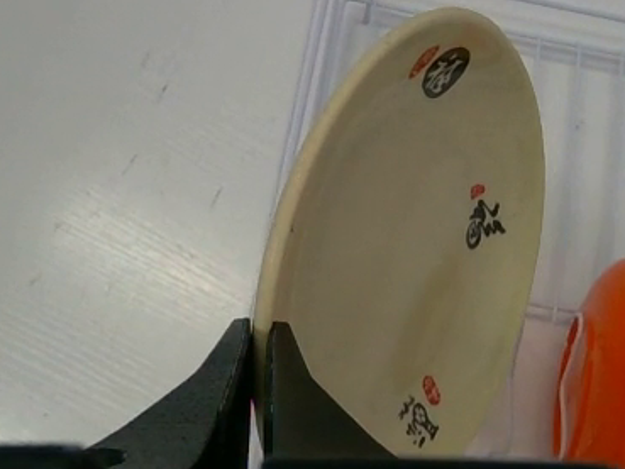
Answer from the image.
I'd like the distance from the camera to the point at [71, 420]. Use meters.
Roughly 0.41 m.
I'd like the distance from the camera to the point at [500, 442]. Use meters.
Roughly 0.42 m.
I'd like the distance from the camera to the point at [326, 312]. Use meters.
Roughly 0.18 m.
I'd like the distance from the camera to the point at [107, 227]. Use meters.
Roughly 0.45 m.
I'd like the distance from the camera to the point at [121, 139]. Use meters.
Roughly 0.46 m.
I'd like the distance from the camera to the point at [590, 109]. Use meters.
Roughly 0.48 m.
